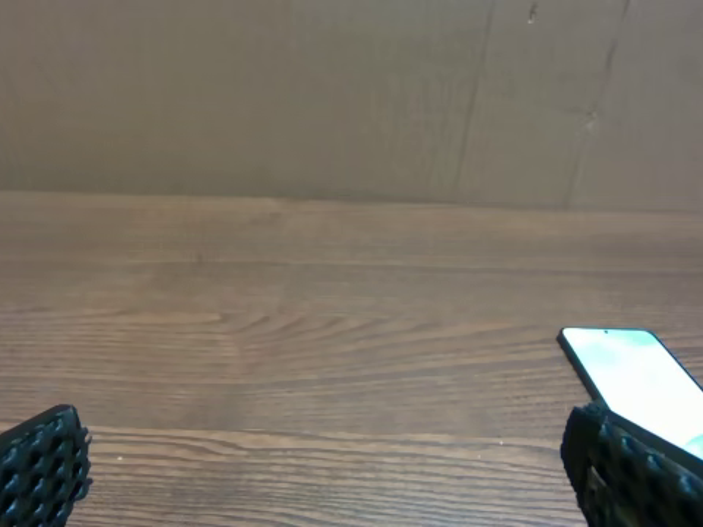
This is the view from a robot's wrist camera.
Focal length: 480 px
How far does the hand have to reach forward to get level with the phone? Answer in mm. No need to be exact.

About 198 mm

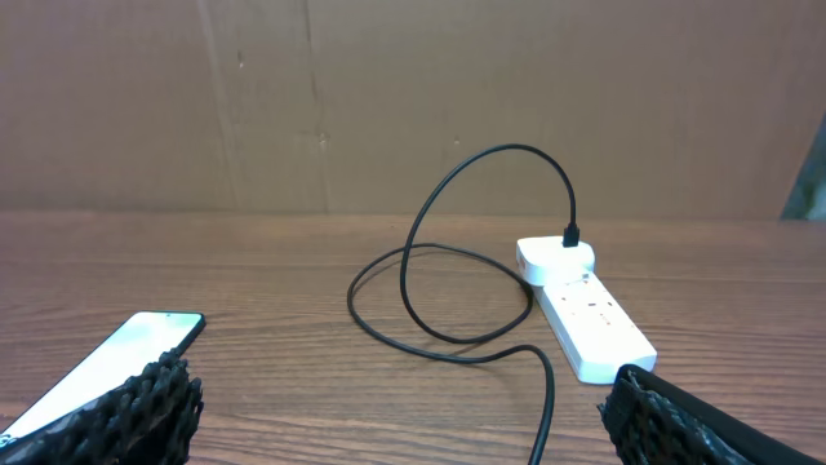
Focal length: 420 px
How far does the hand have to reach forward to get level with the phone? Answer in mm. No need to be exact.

About 238 mm

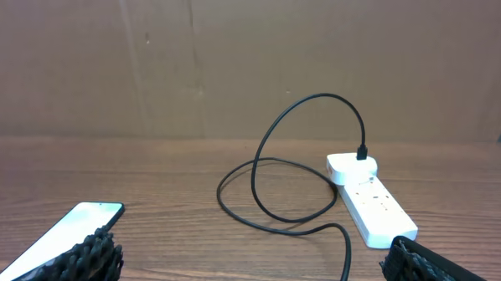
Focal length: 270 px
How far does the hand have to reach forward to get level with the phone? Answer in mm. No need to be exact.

About 238 mm

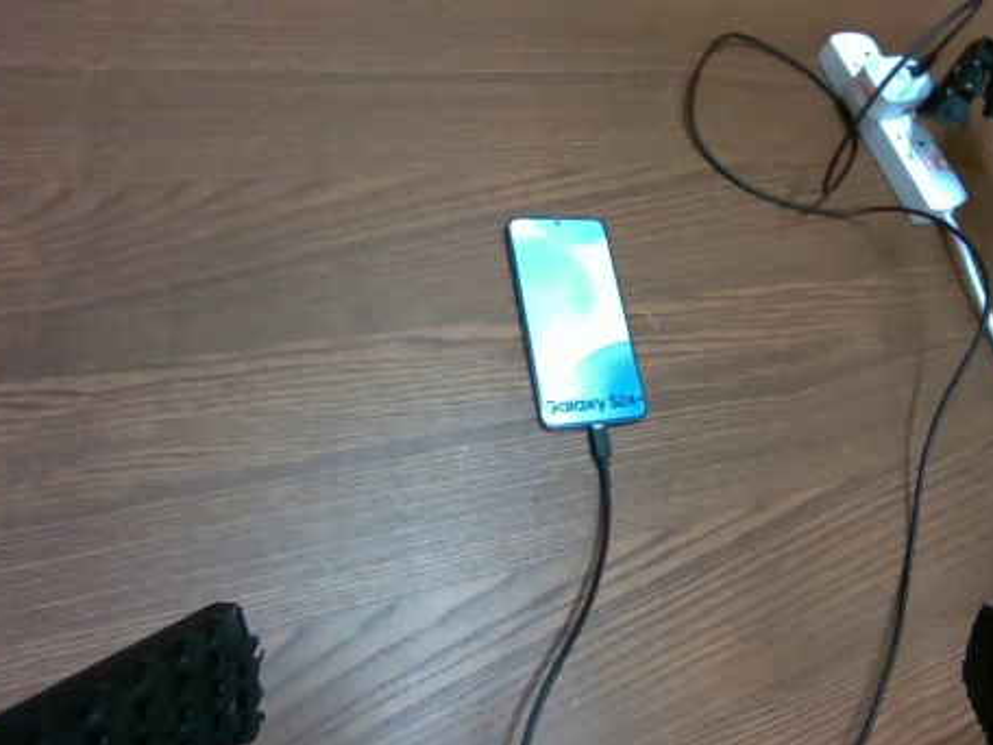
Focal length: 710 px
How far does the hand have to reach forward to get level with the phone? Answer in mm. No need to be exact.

About 362 mm

